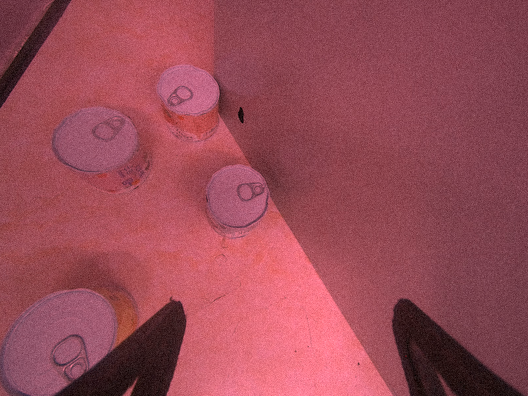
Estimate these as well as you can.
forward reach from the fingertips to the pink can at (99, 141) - 172 millimetres.
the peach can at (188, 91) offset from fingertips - Left: 124 millimetres, up: 64 millimetres, forward: 248 millimetres.
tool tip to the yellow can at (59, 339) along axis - 49 millimetres.
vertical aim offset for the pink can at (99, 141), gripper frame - Up: 25 millimetres.
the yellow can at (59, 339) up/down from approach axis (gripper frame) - Down: 94 millimetres.
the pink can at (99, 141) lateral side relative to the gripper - Left.
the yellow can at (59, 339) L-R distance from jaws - Left: 182 millimetres.
